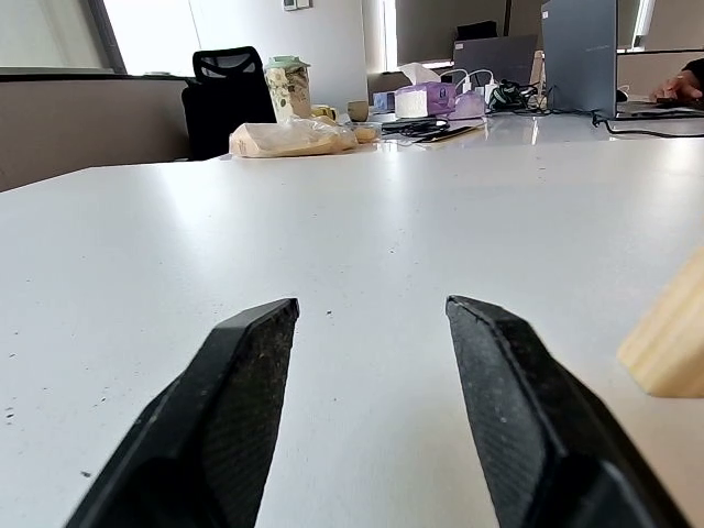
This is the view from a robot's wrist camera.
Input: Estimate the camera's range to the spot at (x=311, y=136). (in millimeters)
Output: The depth is 549 millimeters.
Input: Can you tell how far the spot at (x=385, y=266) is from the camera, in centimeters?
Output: 20.3 centimeters.
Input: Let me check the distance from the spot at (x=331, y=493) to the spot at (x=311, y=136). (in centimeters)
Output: Straight line: 55.6 centimeters.
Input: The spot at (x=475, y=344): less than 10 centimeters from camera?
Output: Yes.
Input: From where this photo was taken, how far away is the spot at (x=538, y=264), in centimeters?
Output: Approximately 19.3 centimeters.
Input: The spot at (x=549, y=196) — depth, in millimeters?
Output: I'd estimate 293 millimeters.
